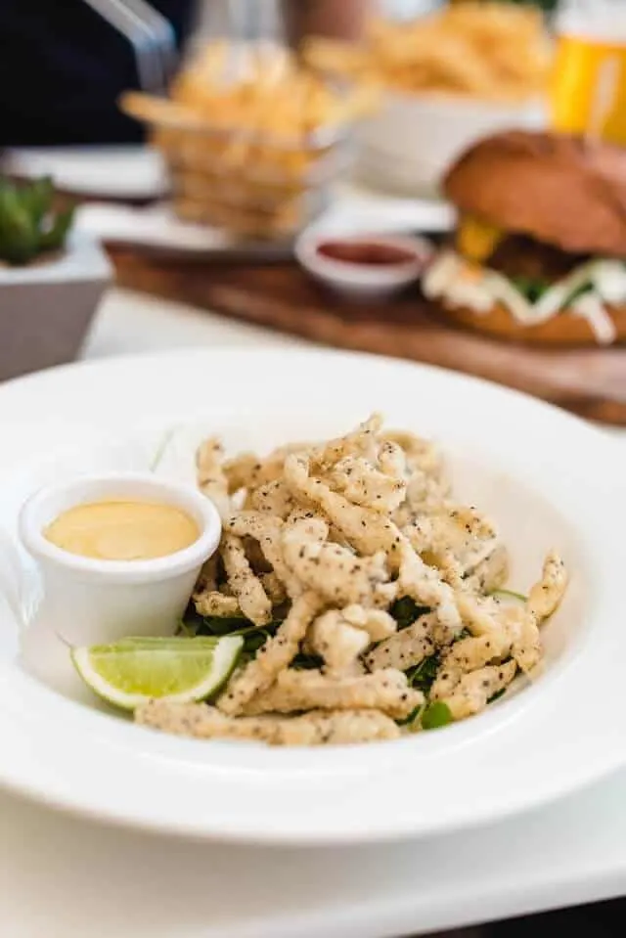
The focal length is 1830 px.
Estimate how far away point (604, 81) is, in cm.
120.3
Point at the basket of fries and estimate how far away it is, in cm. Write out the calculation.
Position in the image: (251, 138)
Opposite edges: (122, 109), (349, 152)
Apparent size = sqrt((349 - 122)^2 + (152 - 109)^2) = 231 px
Physical size: about 13.5 cm
Depth = focal length * physical size / apparent size = 1830 * 13.5 / 231 = 106.9 cm
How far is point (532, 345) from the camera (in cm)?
99.3
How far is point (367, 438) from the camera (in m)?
0.652
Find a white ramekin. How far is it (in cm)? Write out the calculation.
Position in the image: (115, 583)
Opposite edges: (43, 581), (219, 536)
Apparent size = sqrt((219 - 43)^2 + (581 - 536)^2) = 182 px
Physical size: about 6.3 cm
Depth = focal length * physical size / apparent size = 1830 * 6.3 / 182 = 63.3 cm
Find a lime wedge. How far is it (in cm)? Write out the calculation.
Position in the image: (156, 668)
Opposite edges: (80, 674), (235, 662)
Apparent size = sqrt((235 - 80)^2 + (674 - 662)^2) = 155 px
Physical size: about 5.1 cm
Depth = focal length * physical size / apparent size = 1830 * 5.1 / 155 = 60.2 cm
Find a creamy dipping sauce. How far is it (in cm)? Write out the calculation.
Position in the image: (123, 530)
Opposite edges: (43, 532), (200, 530)
Apparent size = sqrt((200 - 43)^2 + (532 - 530)^2) = 157 px
Physical size: about 5.6 cm
Depth = focal length * physical size / apparent size = 1830 * 5.6 / 157 = 65.3 cm
